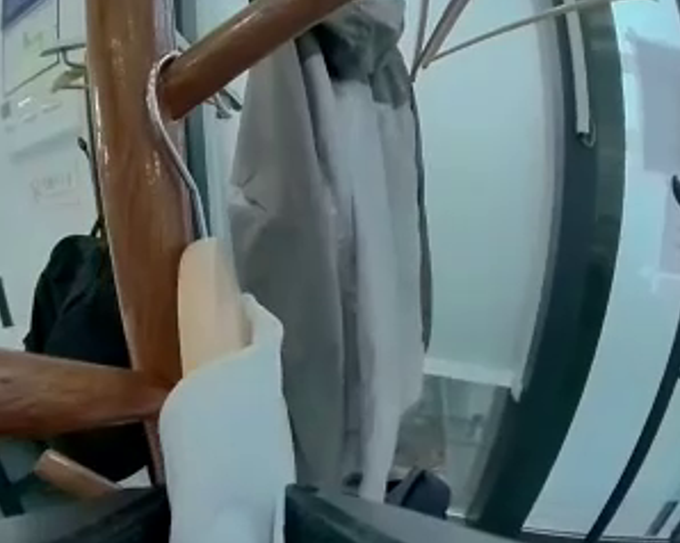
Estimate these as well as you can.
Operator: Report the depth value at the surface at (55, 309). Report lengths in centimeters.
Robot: about 54.2 centimeters
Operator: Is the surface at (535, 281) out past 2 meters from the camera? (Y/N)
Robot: N
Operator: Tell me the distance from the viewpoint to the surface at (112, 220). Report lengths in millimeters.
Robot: about 99 millimeters
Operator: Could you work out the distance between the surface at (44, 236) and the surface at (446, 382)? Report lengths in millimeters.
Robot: about 1201 millimeters
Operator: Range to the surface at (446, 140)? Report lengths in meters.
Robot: about 0.797 meters
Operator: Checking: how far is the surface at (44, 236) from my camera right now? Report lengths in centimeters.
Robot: about 71.4 centimeters
